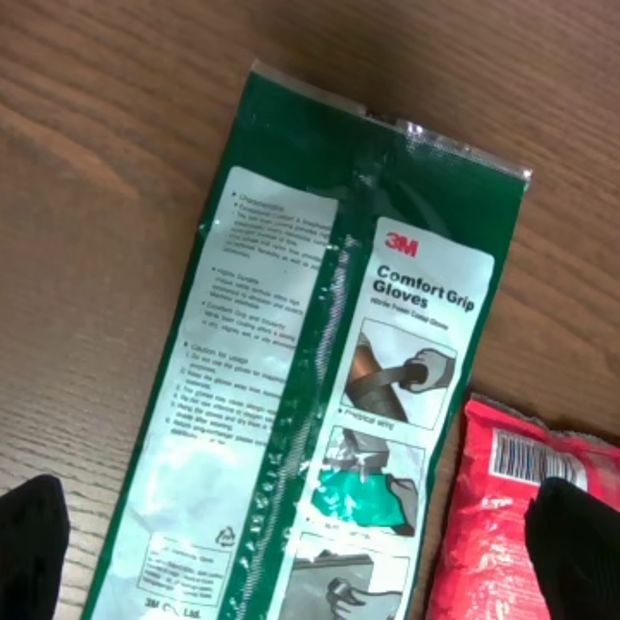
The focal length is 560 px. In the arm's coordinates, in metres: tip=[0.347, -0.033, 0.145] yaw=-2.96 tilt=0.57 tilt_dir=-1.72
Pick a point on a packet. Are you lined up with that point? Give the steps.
Packet: pixel (355, 226)
Where the gripper would land: (220, 417)
Offset right in the image: about 0.057 m
Offset up in the image: about 0.084 m
Image right, in the arm's axes = (cos(yaw), sin(yaw)) = (cos(-2.96), sin(-2.96)) = (-0.984, -0.181)
Image up, in the arm's axes = (-sin(yaw), cos(yaw)) = (0.181, -0.984)
Move = offset right * image right + offset up * image up = 0.057 * (-0.984, -0.181) + 0.084 * (0.181, -0.984) = (-0.041, -0.093) m
Goal = tip + move = (0.347, -0.033) + (-0.041, -0.093) = (0.306, -0.126) m
Distance to move = sqrt((-0.041)^2 + (-0.093)^2) = 0.102 m
Lined up (within 0.02 m)? 0.102 >= 0.02, so no
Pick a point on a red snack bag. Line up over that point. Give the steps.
Red snack bag: pixel (514, 455)
Where the gripper would land: (220, 417)
Offset right in the image: about 0.127 m
Offset up in the image: about -0.016 m
Image right, in the arm's axes = (cos(yaw), sin(yaw)) = (cos(-2.96), sin(-2.96)) = (-0.984, -0.181)
Image up, in the arm's axes = (-sin(yaw), cos(yaw)) = (0.181, -0.984)
Move = offset right * image right + offset up * image up = 0.127 * (-0.984, -0.181) + (-0.016) * (0.181, -0.984) = (-0.128, -0.007) m
Goal = tip + move = (0.347, -0.033) + (-0.128, -0.007) = (0.219, -0.040) m
Distance to move = sqrt((-0.128)^2 + (-0.007)^2) = 0.128 m
Lined up before moving (within 0.02 m)? 0.128 >= 0.02, so no
